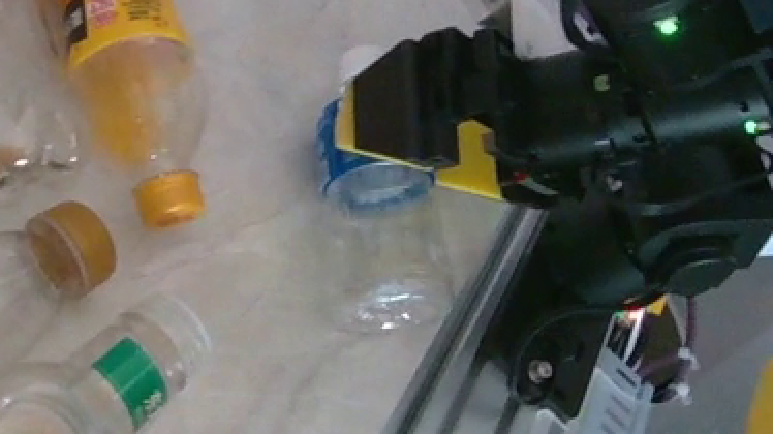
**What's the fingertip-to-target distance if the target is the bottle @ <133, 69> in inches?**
12.0 inches.

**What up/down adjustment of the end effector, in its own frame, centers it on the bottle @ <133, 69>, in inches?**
Down by 3.2 inches.

